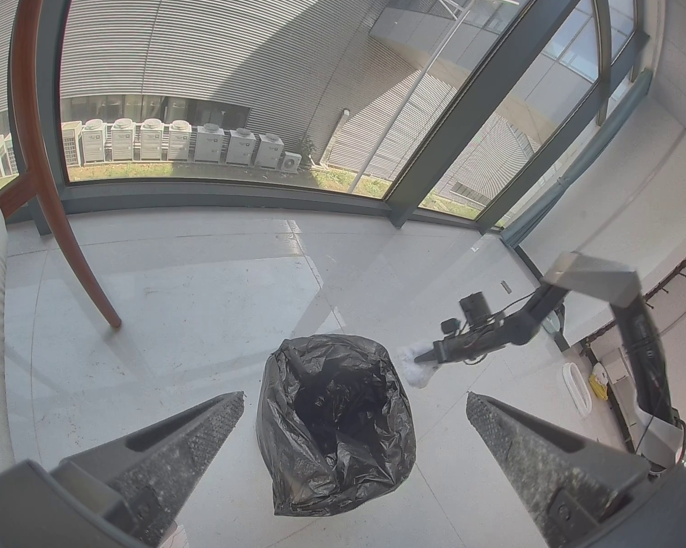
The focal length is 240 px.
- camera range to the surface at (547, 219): 226.2cm
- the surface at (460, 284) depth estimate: 126.0cm
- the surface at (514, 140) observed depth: 138.2cm
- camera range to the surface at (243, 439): 39.7cm
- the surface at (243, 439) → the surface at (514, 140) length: 223.0cm
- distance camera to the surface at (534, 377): 107.5cm
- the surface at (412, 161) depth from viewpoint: 114.0cm
